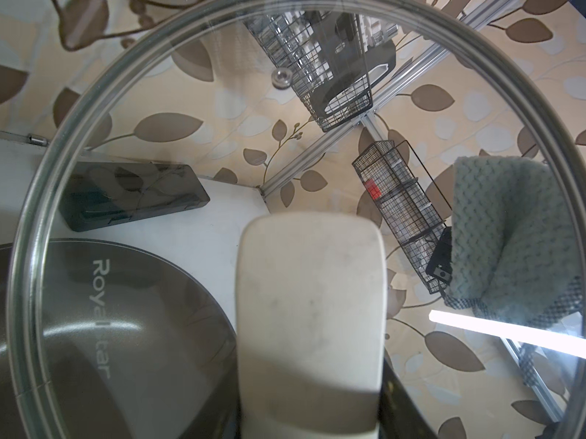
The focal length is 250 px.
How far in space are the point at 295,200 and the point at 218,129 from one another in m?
0.386

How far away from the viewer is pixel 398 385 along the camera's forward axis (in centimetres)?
7.1

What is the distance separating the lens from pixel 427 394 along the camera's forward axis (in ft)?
2.193

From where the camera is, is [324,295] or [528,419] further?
[528,419]

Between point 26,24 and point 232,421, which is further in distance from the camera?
point 26,24

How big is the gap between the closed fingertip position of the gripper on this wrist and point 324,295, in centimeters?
4.0

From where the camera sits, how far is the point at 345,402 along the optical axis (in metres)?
0.068

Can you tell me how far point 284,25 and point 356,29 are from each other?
0.304 ft

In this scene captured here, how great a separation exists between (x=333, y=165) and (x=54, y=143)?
732 millimetres

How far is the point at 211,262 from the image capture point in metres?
0.501

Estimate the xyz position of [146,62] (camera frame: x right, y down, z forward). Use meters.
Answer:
(-0.081, -0.082, 0.143)

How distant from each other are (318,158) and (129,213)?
22.92 inches

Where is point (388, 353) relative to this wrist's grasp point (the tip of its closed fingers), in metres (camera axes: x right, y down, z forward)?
(0.281, 0.326, 0.621)

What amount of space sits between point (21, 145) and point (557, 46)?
3.523ft

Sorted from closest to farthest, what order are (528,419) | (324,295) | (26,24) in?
(324,295) < (26,24) < (528,419)

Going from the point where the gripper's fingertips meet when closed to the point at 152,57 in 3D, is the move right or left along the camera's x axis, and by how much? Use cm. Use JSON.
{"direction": "left", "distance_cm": 8.5}

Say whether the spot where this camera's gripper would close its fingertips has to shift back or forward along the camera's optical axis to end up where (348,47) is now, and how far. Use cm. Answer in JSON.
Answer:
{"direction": "forward", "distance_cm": 18.5}

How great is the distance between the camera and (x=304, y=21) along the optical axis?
0.748 ft

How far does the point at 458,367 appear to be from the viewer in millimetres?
637

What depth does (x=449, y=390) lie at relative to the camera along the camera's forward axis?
2.119ft

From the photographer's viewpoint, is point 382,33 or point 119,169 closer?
point 382,33

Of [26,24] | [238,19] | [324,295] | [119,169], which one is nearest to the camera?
[324,295]

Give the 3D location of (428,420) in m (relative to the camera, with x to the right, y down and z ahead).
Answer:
(0.386, 0.533, 0.667)

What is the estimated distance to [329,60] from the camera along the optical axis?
286 mm

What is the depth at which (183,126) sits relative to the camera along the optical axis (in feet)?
1.603

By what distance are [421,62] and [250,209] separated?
0.629m

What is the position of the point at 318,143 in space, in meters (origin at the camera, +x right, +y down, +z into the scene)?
(0.086, -0.235, 0.801)
